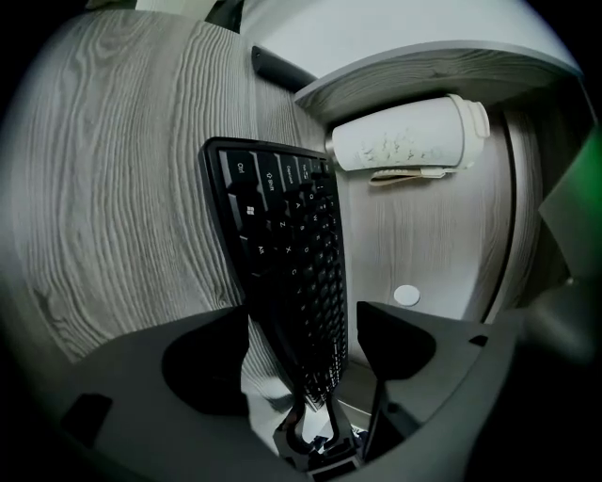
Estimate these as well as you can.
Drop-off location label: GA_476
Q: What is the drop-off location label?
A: GA_476
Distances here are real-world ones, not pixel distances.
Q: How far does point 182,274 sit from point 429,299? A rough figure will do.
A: My estimate is 0.35 m.
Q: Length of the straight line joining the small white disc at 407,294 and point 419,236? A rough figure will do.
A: It comes to 0.12 m.
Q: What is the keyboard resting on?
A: A grey wood-grain surface
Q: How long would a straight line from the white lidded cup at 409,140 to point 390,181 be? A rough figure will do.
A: 0.06 m
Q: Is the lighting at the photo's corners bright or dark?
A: Dark
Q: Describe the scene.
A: A wide-angle view looks past a dark gripper at a black keyboard on a grey wood-grain surface. A white tumbler with a strap lies on its side nearby, along with a small white disc. The gripper's jaws are around the far end of the keyboard.
